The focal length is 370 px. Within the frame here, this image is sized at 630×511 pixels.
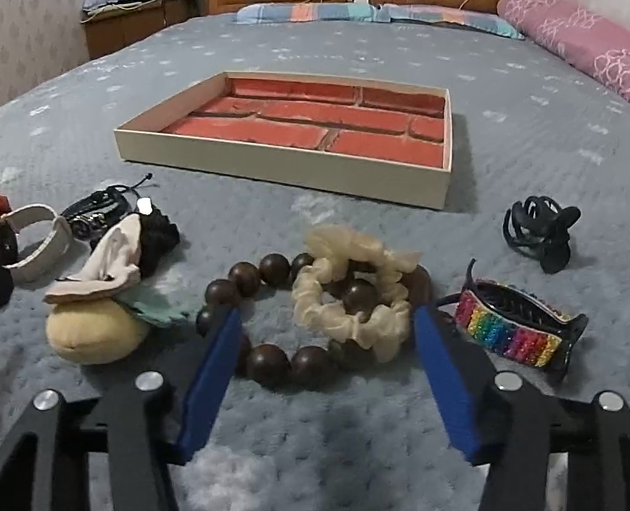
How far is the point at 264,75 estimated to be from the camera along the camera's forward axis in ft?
1.582

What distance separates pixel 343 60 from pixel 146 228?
617 mm

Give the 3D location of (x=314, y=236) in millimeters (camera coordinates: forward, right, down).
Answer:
(195, 0, -10)

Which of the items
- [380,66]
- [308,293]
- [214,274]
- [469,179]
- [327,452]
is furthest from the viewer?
[380,66]

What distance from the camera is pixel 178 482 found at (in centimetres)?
12.2

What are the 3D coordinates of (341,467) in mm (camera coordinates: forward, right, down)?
(131, 10, 85)

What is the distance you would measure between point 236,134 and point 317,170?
0.147m

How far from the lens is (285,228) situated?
26.2cm

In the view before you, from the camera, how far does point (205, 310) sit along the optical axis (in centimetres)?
17.7

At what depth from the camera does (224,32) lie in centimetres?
114.1

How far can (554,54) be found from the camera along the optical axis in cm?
97.9

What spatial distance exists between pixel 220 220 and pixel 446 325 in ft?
0.674

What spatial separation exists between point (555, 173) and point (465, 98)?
23.4 cm

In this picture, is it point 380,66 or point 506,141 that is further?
point 380,66

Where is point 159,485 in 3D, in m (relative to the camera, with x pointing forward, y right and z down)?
(0.050, -0.026, 0.039)

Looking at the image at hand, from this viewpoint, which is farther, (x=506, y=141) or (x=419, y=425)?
(x=506, y=141)

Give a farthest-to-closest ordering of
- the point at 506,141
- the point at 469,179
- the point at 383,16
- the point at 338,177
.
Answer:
the point at 383,16 → the point at 506,141 → the point at 469,179 → the point at 338,177

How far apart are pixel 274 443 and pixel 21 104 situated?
919 mm

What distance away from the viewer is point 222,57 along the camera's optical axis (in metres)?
0.769

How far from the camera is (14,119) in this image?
1.677 ft

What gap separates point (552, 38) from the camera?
0.951m

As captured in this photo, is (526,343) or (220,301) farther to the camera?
(220,301)

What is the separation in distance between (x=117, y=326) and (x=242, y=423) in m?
0.069
